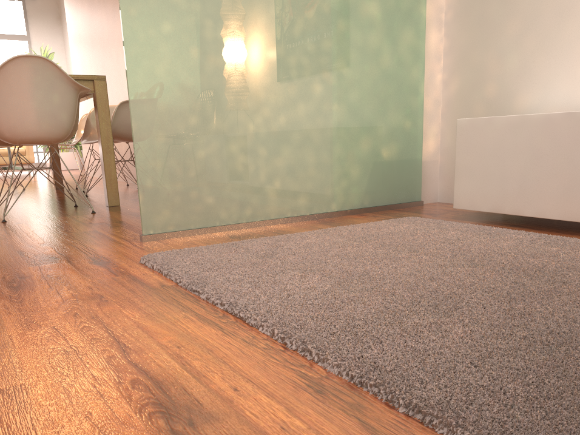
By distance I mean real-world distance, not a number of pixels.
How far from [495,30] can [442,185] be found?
32.4 inches

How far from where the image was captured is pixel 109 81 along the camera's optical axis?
5.90 meters

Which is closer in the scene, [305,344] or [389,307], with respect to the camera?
[305,344]

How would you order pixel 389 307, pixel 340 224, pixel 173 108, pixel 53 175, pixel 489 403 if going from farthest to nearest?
pixel 53 175 > pixel 340 224 > pixel 173 108 > pixel 389 307 > pixel 489 403

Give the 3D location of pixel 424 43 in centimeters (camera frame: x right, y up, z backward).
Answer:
(69, 89, -288)

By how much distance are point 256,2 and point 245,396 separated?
194 cm

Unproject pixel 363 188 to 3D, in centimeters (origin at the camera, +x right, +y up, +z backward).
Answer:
(37, 15, -277)

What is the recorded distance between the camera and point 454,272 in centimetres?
143

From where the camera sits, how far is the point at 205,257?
1734mm

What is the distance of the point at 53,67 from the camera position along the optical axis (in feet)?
9.68

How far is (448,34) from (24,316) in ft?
8.46

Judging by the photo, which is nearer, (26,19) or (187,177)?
(187,177)

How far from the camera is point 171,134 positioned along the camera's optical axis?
2197mm

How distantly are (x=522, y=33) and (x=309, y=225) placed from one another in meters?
1.35

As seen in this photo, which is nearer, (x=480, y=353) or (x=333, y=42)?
(x=480, y=353)

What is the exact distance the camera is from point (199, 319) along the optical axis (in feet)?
3.86

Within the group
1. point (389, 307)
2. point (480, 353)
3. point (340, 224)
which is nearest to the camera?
point (480, 353)

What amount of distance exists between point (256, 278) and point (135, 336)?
0.43 metres

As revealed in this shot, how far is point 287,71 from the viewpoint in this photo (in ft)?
8.08

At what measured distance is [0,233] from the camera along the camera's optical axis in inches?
99.9

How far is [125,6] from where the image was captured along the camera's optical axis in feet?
6.77

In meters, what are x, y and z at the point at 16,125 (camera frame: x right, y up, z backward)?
(-1.49, 0.50, -2.95)

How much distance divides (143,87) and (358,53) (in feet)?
3.55
